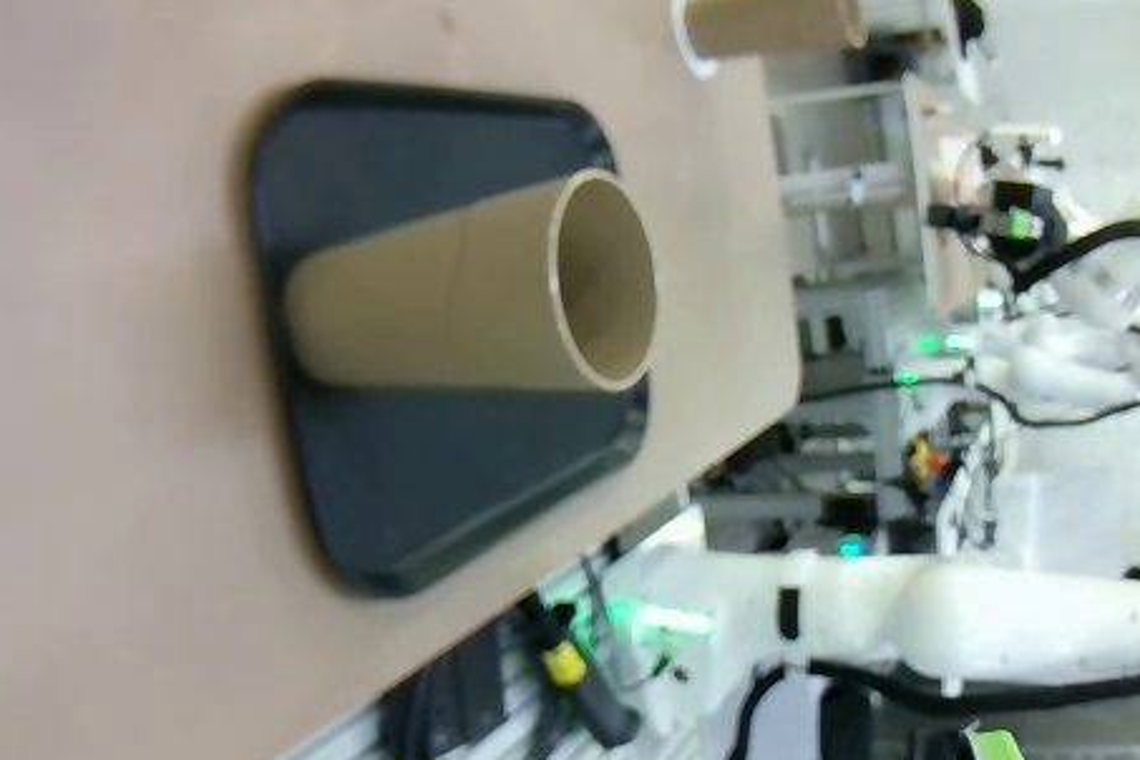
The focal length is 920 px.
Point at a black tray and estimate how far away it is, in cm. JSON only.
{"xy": [421, 479], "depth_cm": 48.6}
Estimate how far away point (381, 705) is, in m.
0.66
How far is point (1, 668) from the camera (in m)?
0.27
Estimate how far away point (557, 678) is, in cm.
80.4
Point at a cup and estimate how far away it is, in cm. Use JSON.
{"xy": [517, 290], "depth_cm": 32.4}
